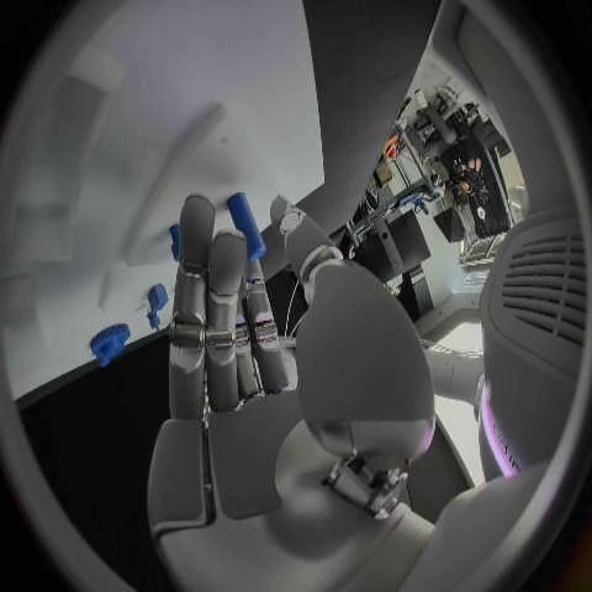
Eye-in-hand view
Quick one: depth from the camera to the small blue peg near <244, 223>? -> 116 mm, roughly.
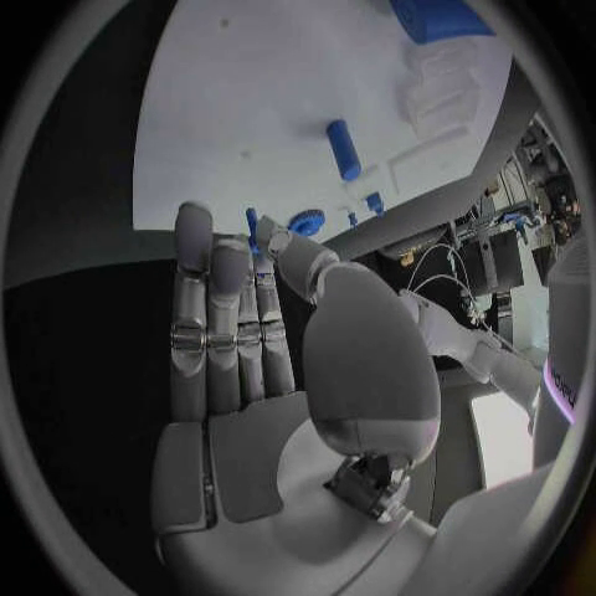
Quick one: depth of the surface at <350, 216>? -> 262 mm, roughly.
